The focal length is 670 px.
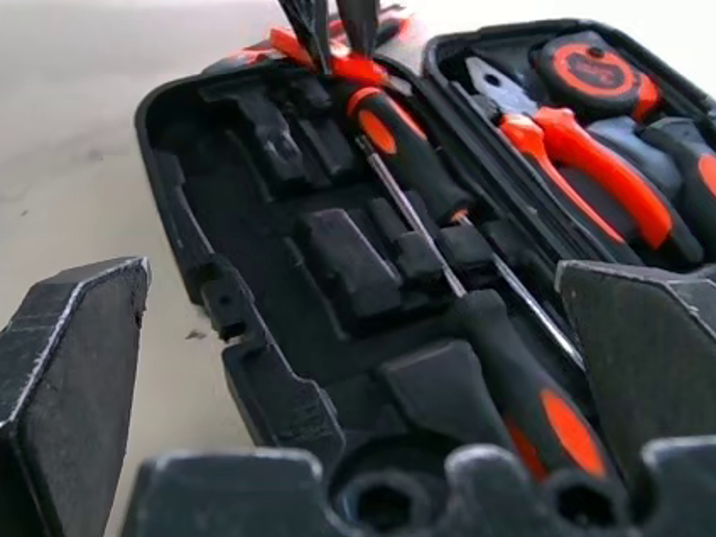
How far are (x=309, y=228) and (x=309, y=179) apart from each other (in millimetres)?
33

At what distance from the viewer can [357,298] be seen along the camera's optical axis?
0.235 meters

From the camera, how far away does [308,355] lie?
0.739ft

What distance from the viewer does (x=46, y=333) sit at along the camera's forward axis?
0.068m

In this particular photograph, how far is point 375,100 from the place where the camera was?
303 millimetres

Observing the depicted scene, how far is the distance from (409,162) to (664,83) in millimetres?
168

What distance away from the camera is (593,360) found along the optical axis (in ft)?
0.318

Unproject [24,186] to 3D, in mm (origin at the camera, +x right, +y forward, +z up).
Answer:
(-143, 274, 35)

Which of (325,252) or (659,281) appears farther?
(325,252)

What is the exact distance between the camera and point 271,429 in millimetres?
202

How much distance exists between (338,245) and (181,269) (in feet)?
0.193

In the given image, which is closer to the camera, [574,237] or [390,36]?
[574,237]

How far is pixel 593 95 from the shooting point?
341mm

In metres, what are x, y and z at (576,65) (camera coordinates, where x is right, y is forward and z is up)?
(0.116, 0.360, 0.108)

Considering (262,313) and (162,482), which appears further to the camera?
(262,313)

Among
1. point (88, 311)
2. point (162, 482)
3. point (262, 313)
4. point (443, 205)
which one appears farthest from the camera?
point (443, 205)

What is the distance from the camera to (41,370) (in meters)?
0.063

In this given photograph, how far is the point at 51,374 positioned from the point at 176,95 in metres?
0.251

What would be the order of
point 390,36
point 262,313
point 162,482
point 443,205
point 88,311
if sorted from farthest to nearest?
point 390,36
point 443,205
point 262,313
point 88,311
point 162,482

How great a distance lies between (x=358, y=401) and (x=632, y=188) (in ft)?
0.537

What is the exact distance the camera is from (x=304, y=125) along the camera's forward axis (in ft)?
0.971

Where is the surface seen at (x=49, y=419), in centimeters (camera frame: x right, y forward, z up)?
(-3.0, 6.2, -1.5)

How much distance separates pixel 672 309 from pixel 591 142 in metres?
0.252
